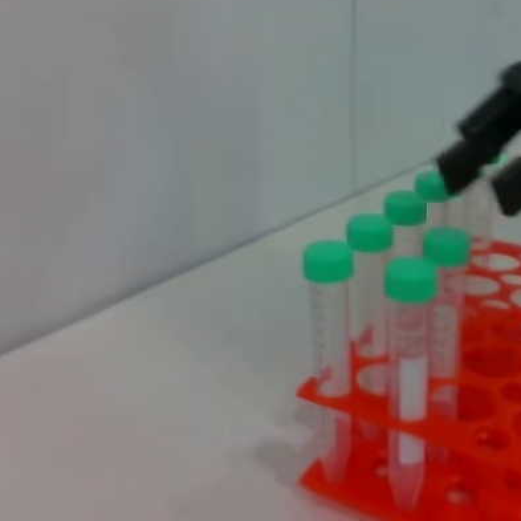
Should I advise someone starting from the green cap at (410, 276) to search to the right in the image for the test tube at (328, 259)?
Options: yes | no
no

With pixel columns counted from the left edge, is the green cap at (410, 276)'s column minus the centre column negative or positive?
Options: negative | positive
positive

